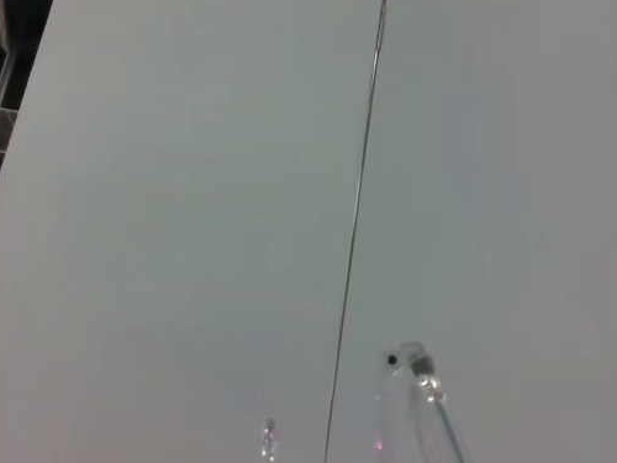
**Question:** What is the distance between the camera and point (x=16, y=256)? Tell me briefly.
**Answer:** Point (x=16, y=256) lies at roughly 841 millimeters from the camera.

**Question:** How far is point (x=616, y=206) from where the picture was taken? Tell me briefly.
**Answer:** Point (x=616, y=206) sits 930 millimeters from the camera.

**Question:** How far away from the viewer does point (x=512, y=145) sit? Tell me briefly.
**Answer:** The distance from the camera to point (x=512, y=145) is 953 millimeters.

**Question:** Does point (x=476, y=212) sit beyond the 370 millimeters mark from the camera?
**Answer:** yes

